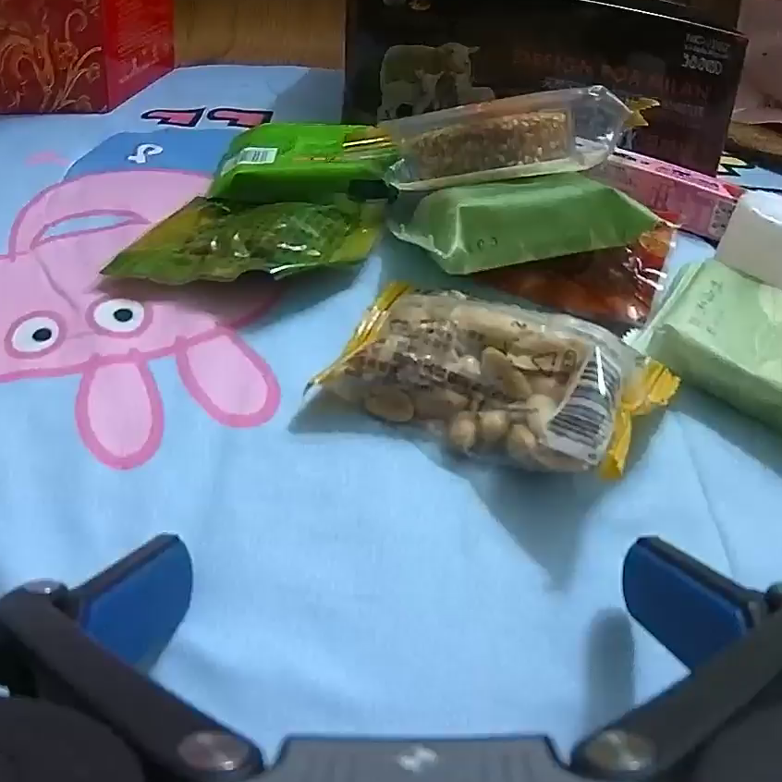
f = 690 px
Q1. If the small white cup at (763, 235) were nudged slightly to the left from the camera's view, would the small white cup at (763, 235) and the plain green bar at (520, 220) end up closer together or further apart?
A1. closer together

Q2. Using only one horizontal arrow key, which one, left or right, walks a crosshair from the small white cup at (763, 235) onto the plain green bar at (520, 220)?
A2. left

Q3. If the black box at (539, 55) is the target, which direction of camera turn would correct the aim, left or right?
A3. right

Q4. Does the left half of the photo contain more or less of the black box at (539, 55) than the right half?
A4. less

